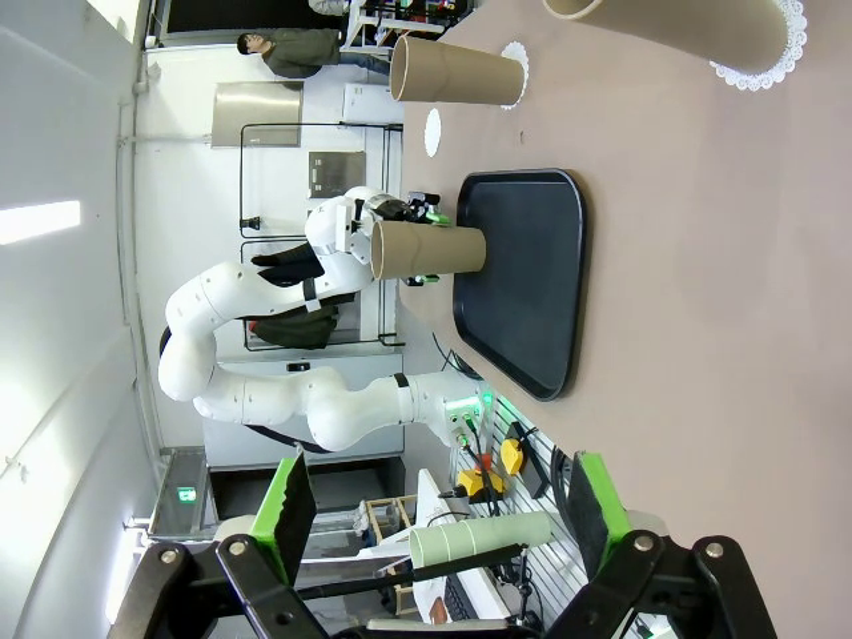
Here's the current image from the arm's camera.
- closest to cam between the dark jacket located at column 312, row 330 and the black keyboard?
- The black keyboard.
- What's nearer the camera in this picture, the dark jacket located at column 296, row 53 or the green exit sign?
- The dark jacket.
